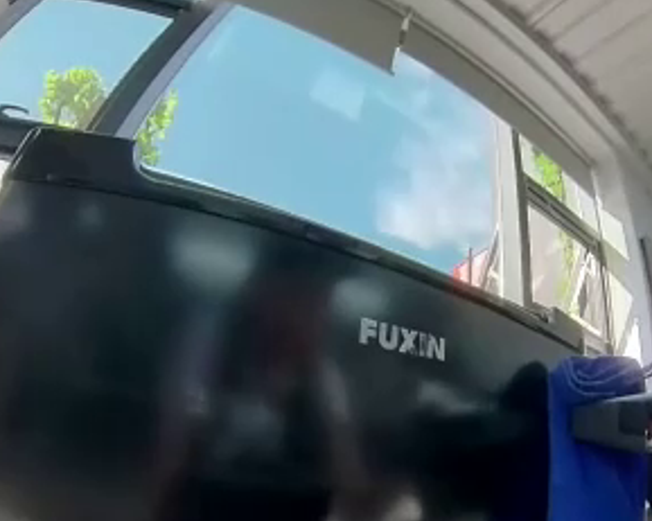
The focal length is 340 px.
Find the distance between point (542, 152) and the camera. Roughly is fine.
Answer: roughly 2.0 m
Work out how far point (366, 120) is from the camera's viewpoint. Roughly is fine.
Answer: roughly 1.6 m
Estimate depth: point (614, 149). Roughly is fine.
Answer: roughly 2.2 m
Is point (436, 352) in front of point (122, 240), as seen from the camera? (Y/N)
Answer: N
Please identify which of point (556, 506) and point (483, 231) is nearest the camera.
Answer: point (556, 506)
